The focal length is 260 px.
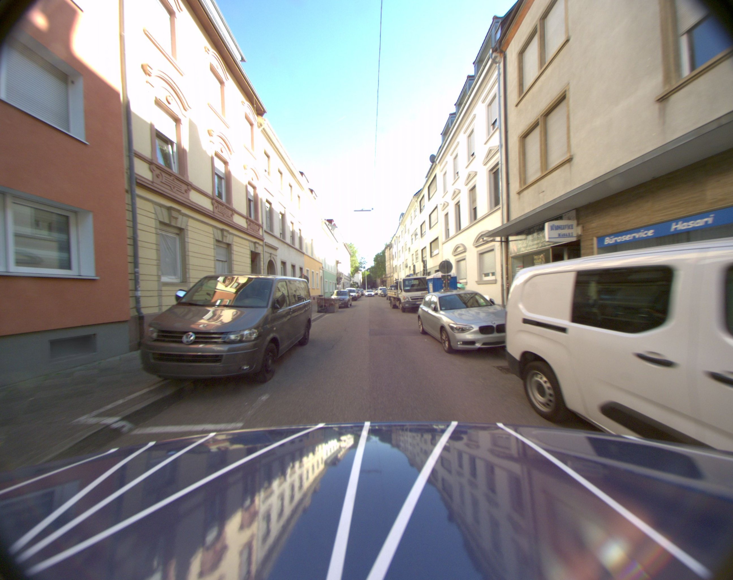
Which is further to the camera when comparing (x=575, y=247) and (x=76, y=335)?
(x=575, y=247)

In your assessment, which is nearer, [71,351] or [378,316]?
[71,351]

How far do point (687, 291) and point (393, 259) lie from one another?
2428 inches

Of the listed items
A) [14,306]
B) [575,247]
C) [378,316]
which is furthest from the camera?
[378,316]

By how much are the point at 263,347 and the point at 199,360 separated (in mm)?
878

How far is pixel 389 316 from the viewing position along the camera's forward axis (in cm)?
1547

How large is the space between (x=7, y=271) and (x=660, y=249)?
12.6 metres

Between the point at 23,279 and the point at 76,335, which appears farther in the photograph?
the point at 76,335

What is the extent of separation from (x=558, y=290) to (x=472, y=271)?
13.4 metres

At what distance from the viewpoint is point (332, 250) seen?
42306 mm

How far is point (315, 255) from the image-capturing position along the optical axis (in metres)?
27.8

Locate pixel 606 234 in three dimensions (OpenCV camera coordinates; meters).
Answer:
(5.95, -1.45, 6.42)

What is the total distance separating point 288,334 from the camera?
219 inches

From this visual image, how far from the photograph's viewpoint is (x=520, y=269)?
1038cm

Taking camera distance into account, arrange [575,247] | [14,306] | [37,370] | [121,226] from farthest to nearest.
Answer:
[575,247] > [121,226] > [37,370] > [14,306]

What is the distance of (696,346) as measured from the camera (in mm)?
1510

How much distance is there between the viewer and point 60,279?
5.10m

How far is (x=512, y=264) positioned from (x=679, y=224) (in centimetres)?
593

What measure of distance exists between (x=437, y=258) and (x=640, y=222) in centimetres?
1735

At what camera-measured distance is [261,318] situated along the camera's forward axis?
14.5ft

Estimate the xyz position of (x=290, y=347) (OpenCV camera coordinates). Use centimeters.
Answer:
(-175, 123, 585)

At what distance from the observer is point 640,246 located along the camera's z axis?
223 inches

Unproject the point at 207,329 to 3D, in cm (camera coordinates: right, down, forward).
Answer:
(-245, 55, 392)
